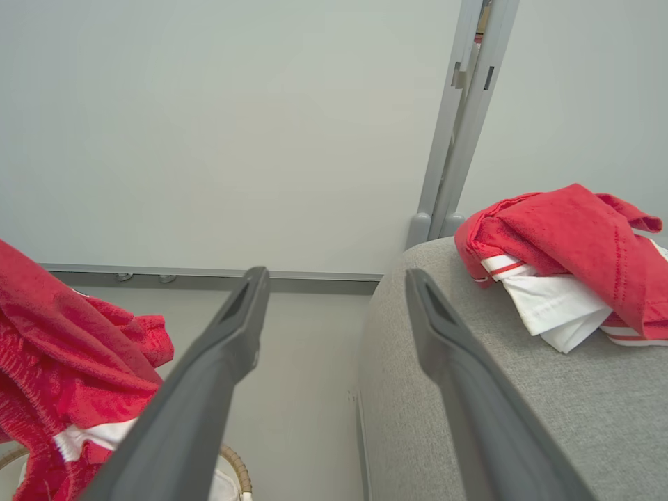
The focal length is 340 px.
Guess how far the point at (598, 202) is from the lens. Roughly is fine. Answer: 25 centimeters.
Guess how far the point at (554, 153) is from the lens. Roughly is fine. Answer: 63 centimeters.
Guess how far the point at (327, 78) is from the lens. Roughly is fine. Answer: 57 centimeters.
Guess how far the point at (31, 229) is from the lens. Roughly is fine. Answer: 69 centimeters.
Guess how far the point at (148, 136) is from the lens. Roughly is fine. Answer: 60 centimeters.
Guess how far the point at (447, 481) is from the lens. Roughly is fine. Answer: 22 centimeters.
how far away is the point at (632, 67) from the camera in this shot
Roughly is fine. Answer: 56 centimeters.
